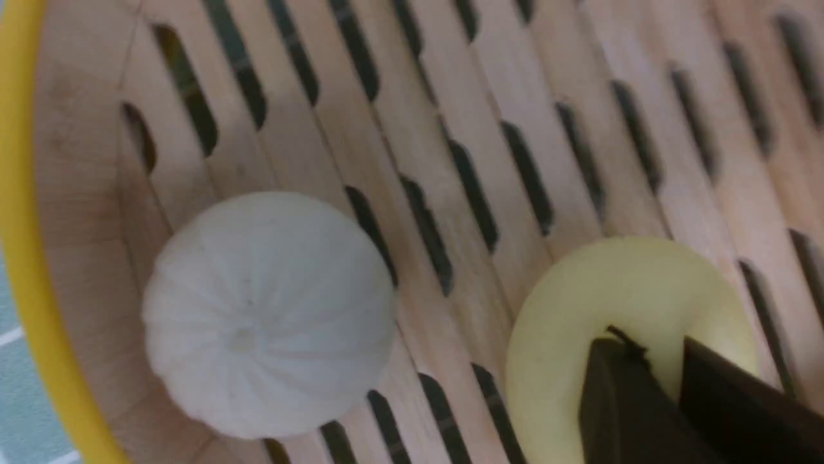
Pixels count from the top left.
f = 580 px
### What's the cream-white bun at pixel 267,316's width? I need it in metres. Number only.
0.050

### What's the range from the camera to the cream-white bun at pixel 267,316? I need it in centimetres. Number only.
11.0

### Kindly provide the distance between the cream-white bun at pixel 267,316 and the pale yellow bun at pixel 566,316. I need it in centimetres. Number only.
5.7

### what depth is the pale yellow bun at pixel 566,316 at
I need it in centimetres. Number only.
11.2

